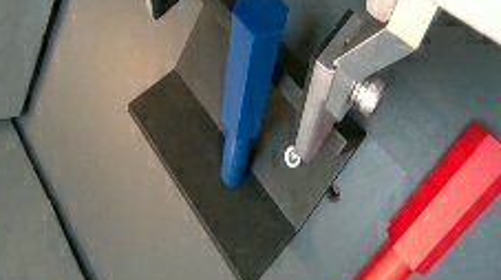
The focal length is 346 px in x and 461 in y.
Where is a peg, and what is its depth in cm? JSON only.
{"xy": [250, 84], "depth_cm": 14.6}
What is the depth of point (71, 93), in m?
0.329
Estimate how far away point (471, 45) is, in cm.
16.0
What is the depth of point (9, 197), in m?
0.349
